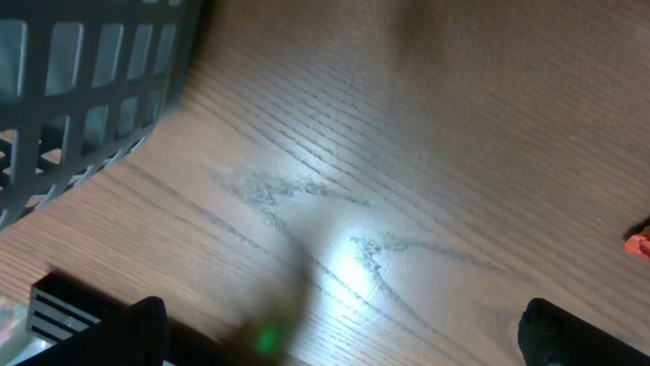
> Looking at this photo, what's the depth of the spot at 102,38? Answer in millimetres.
The spot at 102,38 sits about 146 mm away.
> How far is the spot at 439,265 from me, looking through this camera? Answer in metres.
0.264 m from the camera.
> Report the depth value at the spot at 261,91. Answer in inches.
Maybe 9.8 in.
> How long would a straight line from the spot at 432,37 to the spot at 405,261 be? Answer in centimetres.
roughly 15.3 cm
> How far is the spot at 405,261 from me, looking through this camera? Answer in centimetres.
26.9 cm or so.
